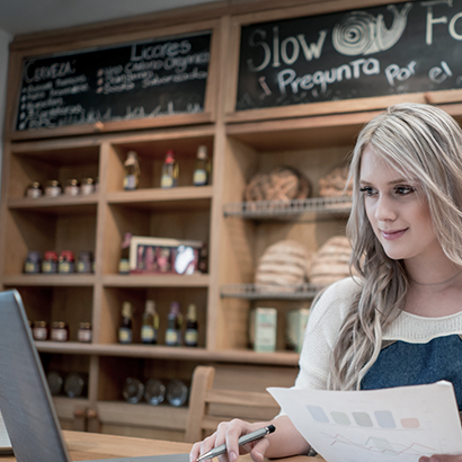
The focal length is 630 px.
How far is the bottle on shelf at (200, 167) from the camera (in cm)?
282.8
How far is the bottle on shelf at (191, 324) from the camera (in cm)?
284.6
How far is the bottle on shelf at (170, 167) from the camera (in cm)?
289.6
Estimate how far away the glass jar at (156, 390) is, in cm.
293.0
